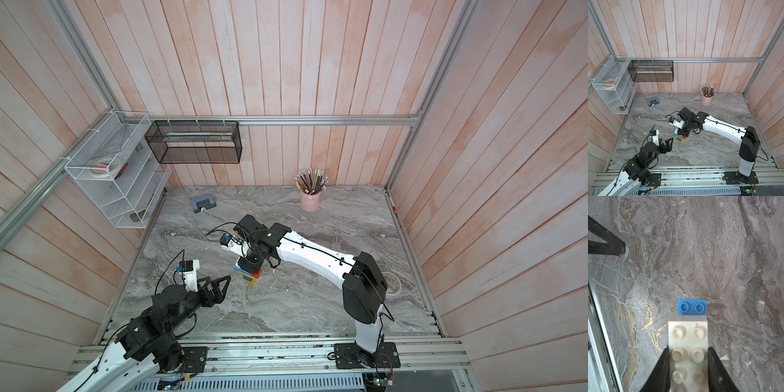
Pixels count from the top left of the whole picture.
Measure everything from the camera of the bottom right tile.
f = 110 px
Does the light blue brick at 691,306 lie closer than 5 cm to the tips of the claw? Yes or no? Yes
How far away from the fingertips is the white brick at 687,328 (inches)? 0.9 in
